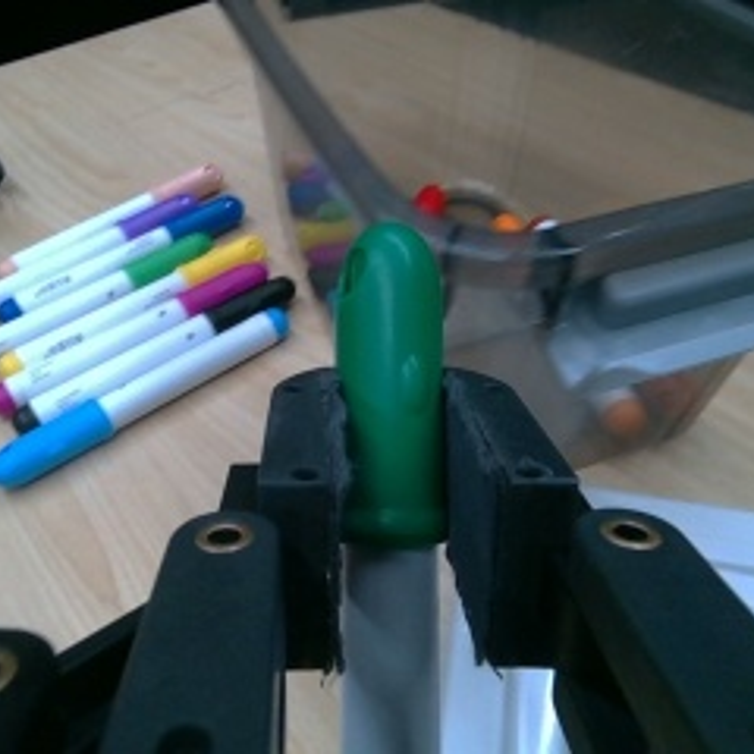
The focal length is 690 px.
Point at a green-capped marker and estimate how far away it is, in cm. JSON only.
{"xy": [391, 287], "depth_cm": 10.5}
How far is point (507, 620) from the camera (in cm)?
7.7
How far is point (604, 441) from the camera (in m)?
0.241
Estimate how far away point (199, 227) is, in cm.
35.5
